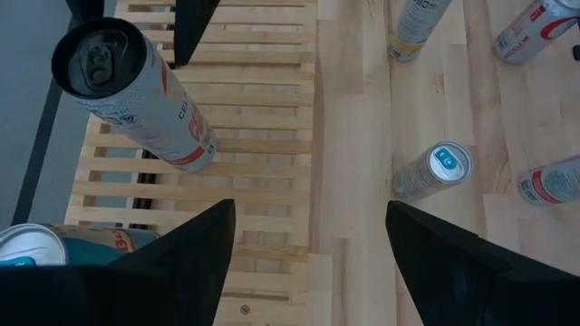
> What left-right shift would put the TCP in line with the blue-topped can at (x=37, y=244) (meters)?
Looks like 0.151 meters to the left.
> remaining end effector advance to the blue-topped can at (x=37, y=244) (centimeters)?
3.9 centimeters.
